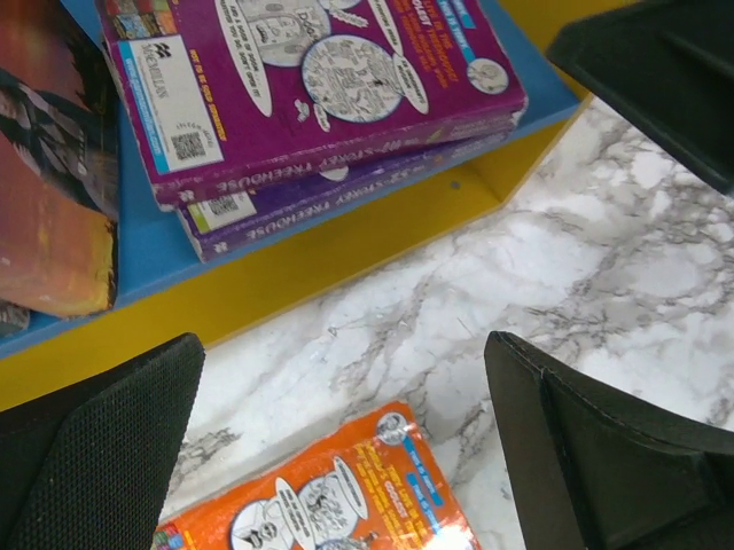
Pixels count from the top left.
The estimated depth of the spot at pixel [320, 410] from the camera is 36.8 centimetres.
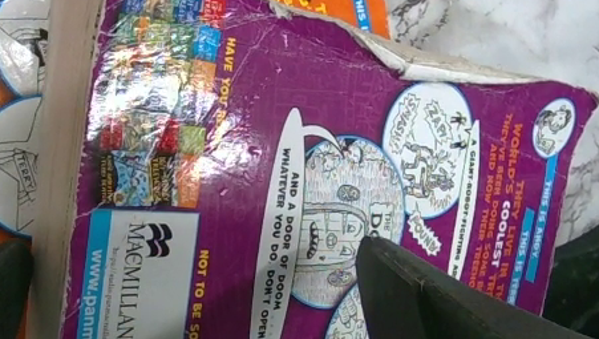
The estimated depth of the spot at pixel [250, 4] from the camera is 14.3 centimetres.
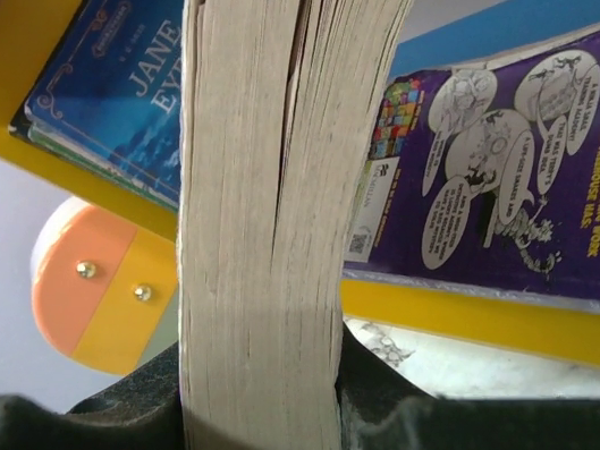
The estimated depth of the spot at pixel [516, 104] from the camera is 24.4 centimetres.
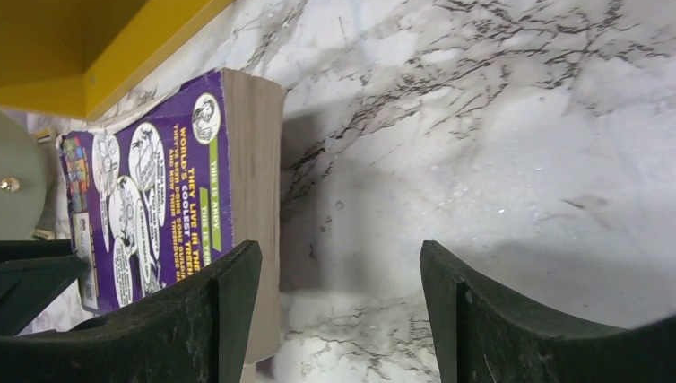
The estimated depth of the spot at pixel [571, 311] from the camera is 14.3 centimetres.
